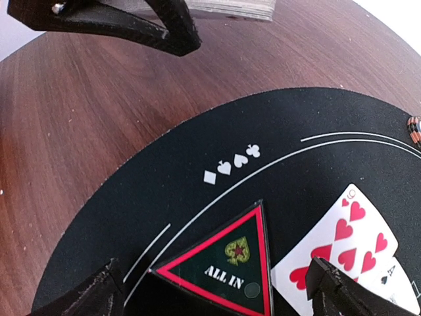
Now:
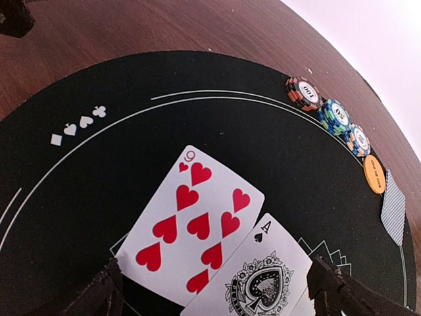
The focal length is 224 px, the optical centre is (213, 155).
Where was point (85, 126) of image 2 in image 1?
[240, 166]
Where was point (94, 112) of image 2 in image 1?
[248, 151]
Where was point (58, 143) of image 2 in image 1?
[213, 182]
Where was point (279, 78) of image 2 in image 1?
[401, 117]
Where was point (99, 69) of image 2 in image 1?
[246, 103]
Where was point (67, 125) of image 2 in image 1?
[220, 163]
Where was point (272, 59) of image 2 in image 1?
[393, 95]
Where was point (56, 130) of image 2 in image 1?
[209, 166]
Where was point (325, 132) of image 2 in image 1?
out of view
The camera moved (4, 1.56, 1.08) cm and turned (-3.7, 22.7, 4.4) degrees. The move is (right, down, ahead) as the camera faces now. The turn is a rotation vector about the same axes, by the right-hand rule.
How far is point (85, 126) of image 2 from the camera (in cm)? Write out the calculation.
Same point in image 1: (240, 166)
Lens distortion: too large to triangulate
Depth by eye: about 11.7 cm
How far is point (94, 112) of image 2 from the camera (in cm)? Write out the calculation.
Same point in image 1: (248, 151)
Lens distortion: too large to triangulate
Depth by eye: about 12.3 cm
